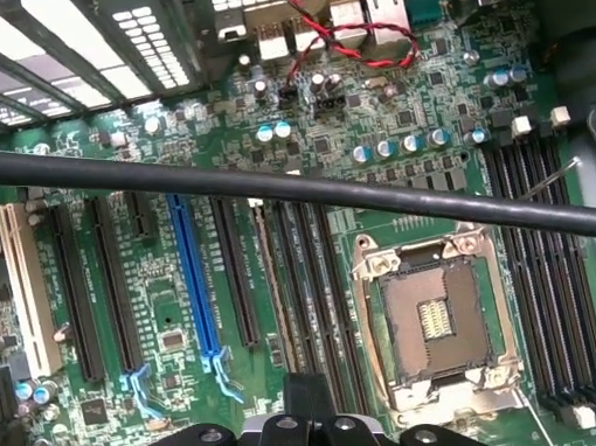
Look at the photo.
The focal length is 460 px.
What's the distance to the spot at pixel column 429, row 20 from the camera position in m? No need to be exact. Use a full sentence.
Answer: The distance from the camera to the spot at pixel column 429, row 20 is 0.24 m.
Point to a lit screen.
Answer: I can't answer that: there isn't a lit screen in the photo.
